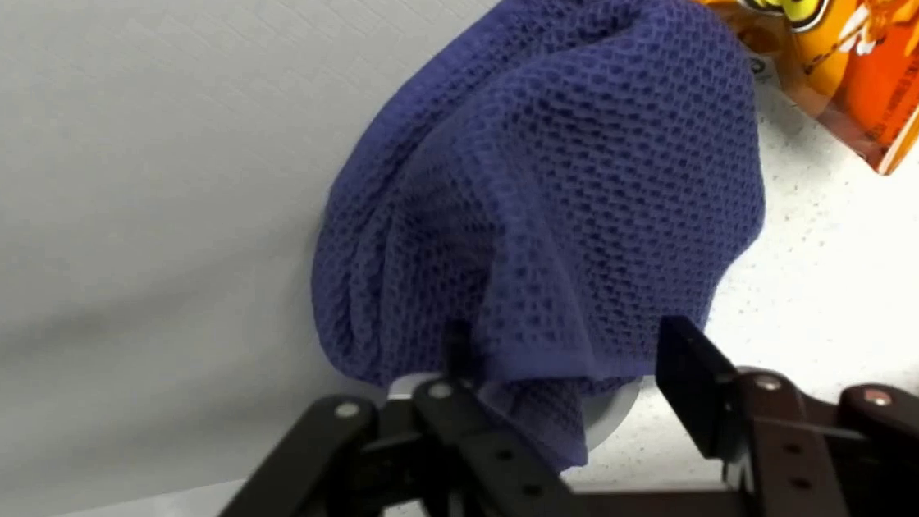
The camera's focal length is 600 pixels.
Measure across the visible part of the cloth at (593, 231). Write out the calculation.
Physical size ≈ 13.0 cm
Opposite edges: (386, 106), (709, 301)
Size in the image = √((709 − 386)² + (301 − 106)²) = 377 px
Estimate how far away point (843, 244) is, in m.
0.280
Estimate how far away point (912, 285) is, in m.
0.296
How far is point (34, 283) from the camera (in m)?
0.235
